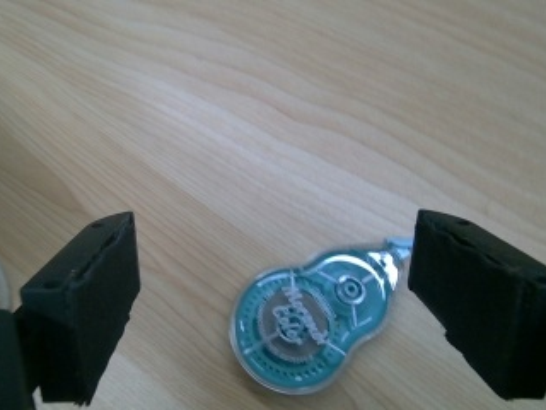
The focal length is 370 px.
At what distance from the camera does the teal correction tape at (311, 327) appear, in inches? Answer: 5.9 in
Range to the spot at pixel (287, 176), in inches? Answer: 7.6 in
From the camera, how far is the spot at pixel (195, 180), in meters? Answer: 0.187 m
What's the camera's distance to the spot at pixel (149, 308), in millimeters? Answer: 161 mm
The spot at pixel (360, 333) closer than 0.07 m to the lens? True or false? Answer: false
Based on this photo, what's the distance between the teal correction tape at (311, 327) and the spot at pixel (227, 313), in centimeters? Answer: 3.8 cm
